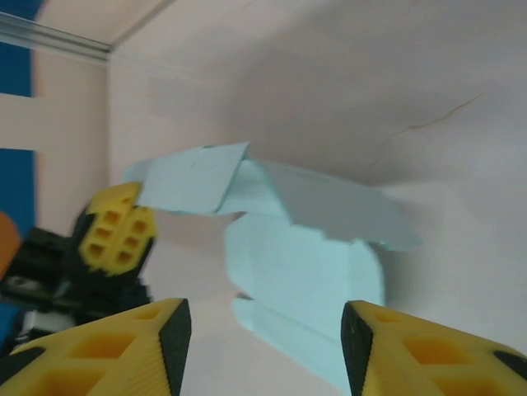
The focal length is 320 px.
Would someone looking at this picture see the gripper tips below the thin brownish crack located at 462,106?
yes

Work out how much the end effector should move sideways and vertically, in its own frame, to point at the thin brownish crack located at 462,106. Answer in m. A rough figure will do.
right 0.13, up 0.03

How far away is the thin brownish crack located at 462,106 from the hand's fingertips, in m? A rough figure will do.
0.20

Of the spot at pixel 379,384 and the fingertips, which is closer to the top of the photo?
the fingertips

